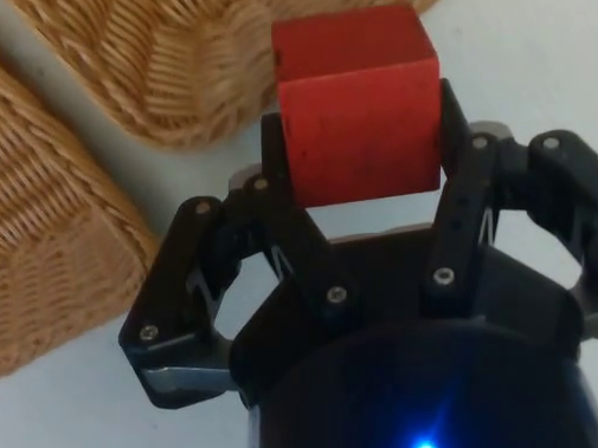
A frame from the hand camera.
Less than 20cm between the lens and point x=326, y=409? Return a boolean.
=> true
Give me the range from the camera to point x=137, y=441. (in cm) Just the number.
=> 55.5
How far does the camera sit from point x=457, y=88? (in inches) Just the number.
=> 15.1
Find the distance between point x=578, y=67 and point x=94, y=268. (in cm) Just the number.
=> 27.6
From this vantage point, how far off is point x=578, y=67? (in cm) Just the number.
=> 38.4
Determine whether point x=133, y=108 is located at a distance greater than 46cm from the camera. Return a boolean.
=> false
